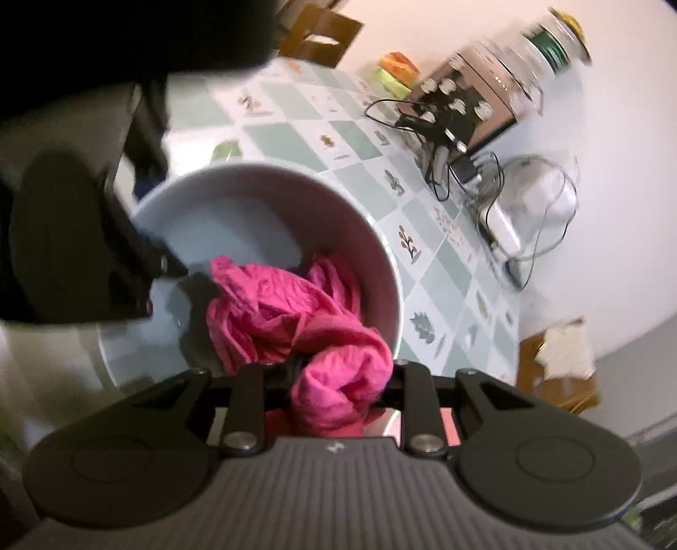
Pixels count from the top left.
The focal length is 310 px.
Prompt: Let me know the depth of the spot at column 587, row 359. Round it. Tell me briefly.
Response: Approximately 0.81 m.

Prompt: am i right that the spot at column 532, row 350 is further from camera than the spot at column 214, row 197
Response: Yes

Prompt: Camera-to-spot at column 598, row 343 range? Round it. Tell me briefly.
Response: 0.97 m, roughly.

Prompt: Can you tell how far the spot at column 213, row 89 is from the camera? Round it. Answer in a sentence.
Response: The depth is 0.34 m.

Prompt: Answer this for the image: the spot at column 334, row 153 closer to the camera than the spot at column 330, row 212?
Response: No

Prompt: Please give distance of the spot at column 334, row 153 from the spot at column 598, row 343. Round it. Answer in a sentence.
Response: It comes to 1.33 m.

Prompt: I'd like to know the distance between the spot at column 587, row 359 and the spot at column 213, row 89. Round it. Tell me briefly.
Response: About 1.28 m, straight-line.

